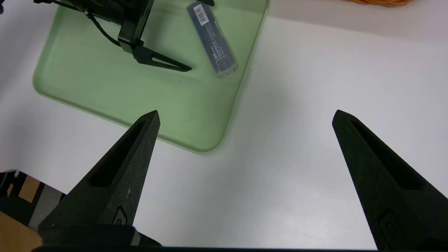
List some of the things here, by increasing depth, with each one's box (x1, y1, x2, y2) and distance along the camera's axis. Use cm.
- gray plastic box: [187, 1, 238, 77], 32.5 cm
- green tray: [33, 0, 270, 154], 40.3 cm

